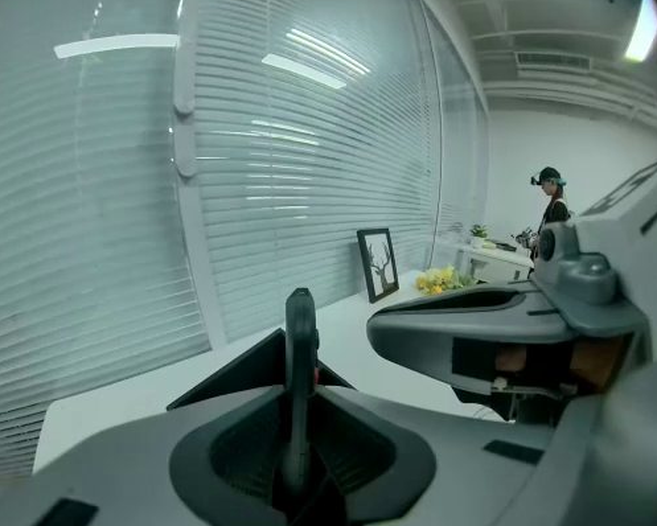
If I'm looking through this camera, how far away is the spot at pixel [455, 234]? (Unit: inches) 57.9 inches from the camera.
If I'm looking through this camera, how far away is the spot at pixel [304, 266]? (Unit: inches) 19.3 inches from the camera.
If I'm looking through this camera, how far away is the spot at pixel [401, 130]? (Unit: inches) 27.1 inches from the camera.
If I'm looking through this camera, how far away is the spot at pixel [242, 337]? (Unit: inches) 15.2 inches from the camera.
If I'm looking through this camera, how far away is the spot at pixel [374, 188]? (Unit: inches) 24.9 inches from the camera.
